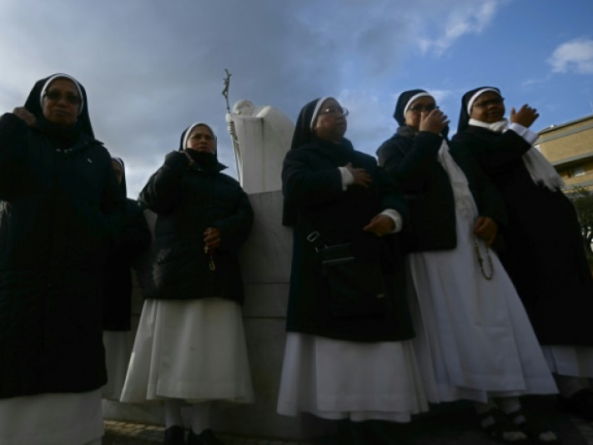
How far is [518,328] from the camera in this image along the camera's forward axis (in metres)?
2.42

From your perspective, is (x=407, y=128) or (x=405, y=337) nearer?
(x=405, y=337)

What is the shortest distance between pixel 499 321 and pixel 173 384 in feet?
6.25

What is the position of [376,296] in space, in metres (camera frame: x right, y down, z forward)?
(0.42, 0.39, 2.13)

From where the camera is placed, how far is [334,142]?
9.36 ft

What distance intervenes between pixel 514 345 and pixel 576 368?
649 mm

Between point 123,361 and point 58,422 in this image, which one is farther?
point 123,361

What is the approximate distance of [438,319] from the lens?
96.8 inches

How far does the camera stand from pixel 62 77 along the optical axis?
2308 millimetres

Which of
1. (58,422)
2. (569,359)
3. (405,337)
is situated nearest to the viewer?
(58,422)

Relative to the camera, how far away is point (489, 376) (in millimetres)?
2228

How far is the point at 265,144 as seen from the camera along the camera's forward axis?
4.58 m

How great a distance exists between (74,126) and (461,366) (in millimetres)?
2568

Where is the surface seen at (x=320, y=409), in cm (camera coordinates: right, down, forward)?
(12, 96, 209)

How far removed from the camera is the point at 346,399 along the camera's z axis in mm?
2093

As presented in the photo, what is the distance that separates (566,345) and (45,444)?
292cm

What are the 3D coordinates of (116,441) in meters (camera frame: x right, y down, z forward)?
(-1.21, 1.47, 2.75)

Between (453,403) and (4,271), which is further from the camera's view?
(453,403)

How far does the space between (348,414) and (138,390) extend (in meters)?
1.28

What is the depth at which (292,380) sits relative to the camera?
2.23 meters

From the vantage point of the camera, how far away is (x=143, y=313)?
2640mm

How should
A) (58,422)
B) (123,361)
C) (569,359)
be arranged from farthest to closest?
(123,361) → (569,359) → (58,422)

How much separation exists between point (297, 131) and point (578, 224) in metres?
2.11
